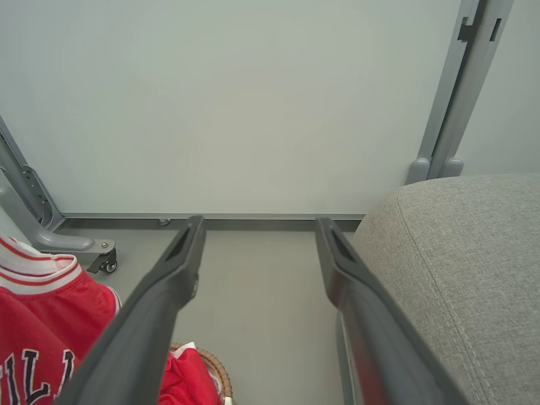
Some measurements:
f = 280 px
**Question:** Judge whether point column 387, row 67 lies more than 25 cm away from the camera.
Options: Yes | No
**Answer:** Yes

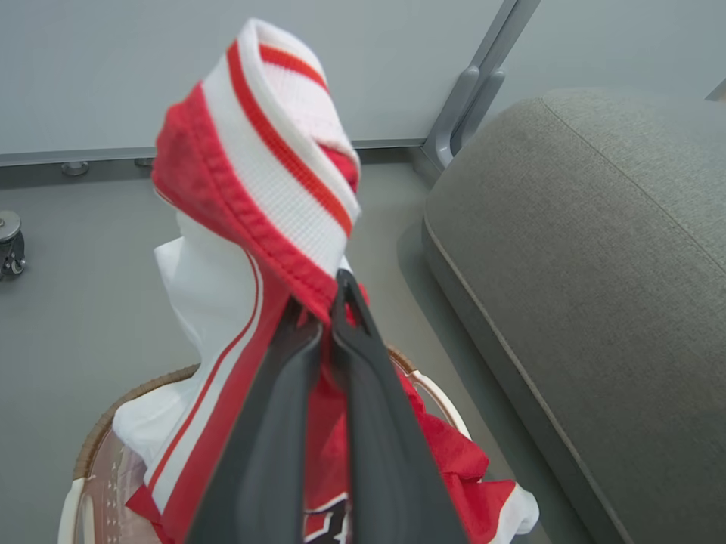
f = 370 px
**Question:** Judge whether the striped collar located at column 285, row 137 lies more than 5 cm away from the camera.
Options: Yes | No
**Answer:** Yes

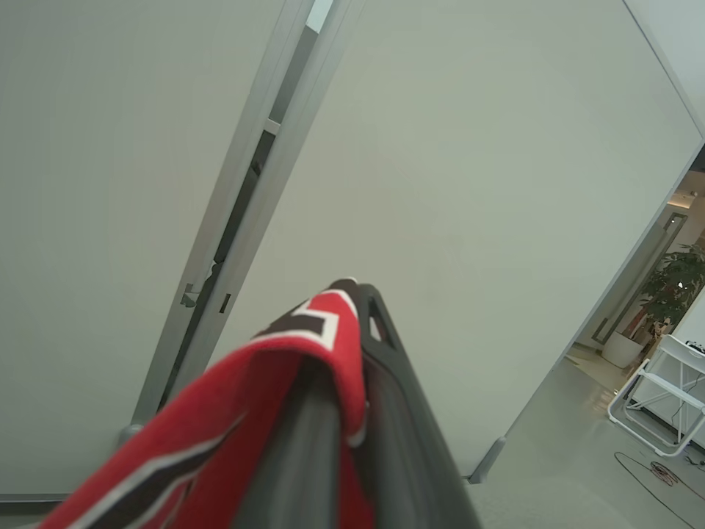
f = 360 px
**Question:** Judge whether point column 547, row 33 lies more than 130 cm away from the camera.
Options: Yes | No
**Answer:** No

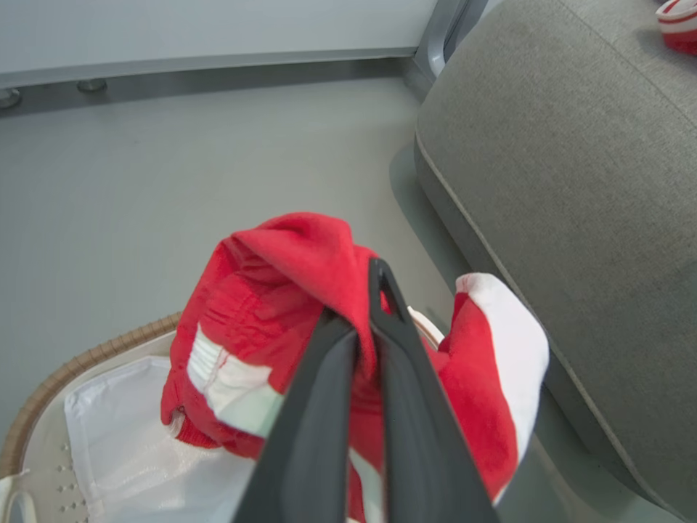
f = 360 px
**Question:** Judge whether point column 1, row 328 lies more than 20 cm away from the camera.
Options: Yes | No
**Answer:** Yes

